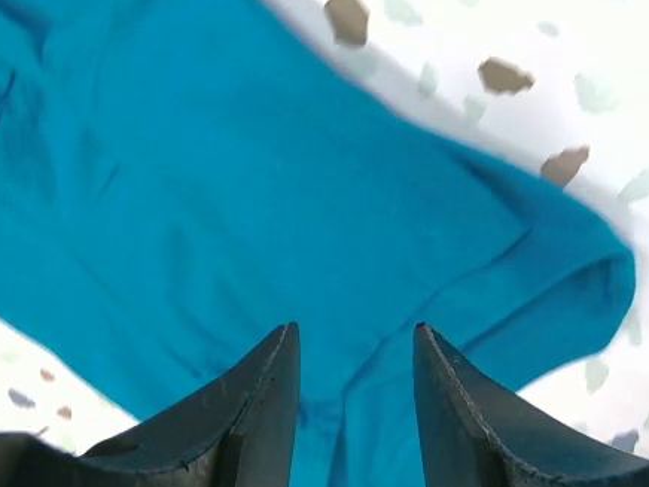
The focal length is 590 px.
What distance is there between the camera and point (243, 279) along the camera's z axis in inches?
10.38

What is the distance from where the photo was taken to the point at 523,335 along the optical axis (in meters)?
0.236

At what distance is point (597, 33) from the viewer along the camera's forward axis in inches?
7.75

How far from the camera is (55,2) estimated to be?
25.2 cm

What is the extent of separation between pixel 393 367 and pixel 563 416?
7.6 cm

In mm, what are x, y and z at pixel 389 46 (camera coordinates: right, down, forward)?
(24, -73, 221)

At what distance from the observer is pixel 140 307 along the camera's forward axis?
0.289 metres

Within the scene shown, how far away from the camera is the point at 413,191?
226mm

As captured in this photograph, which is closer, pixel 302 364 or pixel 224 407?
pixel 224 407

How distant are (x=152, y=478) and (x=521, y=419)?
0.057m

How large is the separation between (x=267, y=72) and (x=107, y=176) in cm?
9.4

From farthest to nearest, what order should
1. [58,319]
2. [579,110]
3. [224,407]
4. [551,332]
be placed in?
[58,319] → [551,332] → [579,110] → [224,407]

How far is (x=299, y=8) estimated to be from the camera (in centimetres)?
22.7

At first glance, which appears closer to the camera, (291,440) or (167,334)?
(291,440)

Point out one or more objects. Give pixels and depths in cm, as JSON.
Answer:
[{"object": "shirt", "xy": [170, 155], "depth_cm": 25.0}]

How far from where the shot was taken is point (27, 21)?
0.258 metres

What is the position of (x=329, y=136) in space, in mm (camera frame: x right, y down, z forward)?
(2, -41, 230)

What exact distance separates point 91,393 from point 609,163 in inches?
11.24
